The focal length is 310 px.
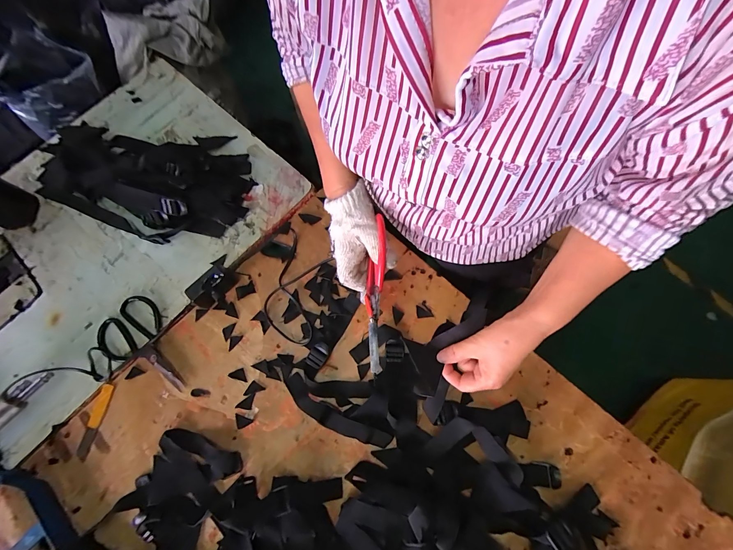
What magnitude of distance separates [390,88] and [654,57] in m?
0.149

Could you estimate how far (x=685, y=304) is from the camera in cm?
124.8

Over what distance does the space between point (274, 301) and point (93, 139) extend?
498mm

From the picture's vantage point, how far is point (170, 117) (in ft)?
2.146

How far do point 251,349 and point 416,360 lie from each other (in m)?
0.278

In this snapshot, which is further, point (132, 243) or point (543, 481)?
point (132, 243)

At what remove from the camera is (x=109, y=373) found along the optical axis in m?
0.489

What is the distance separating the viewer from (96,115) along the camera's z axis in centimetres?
66.2

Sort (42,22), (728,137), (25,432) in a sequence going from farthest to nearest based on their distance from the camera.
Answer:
(42,22) → (25,432) → (728,137)

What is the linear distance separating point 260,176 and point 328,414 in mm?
448

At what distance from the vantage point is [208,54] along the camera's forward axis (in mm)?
1125

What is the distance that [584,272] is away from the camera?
0.321 meters

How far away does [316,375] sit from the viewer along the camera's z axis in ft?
1.633

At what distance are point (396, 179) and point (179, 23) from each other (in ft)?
4.300

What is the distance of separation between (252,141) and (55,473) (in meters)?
0.629

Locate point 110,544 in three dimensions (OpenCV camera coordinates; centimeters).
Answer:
(-35.0, 36.8, 42.8)

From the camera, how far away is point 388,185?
0.309 meters

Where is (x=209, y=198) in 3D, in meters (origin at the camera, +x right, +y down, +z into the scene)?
(-0.278, -0.135, 0.552)

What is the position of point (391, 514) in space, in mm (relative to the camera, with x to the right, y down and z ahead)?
(32, 304, 397)

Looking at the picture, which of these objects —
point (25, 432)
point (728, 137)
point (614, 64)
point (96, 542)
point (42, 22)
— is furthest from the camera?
point (42, 22)

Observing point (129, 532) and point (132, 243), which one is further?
point (132, 243)

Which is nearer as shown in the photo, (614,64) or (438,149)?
(614,64)

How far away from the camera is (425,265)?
546 mm
